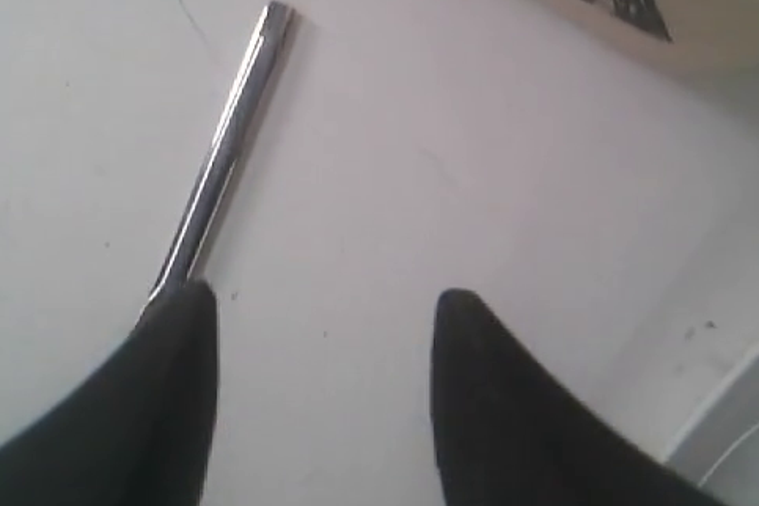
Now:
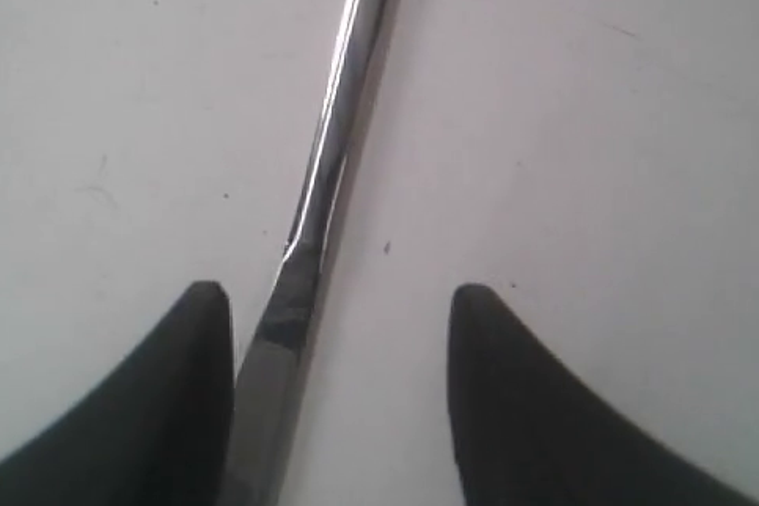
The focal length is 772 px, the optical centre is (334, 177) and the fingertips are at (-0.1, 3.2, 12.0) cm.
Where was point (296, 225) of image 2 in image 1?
[164, 272]
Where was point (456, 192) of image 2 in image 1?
[298, 258]
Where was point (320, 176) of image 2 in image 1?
[189, 236]
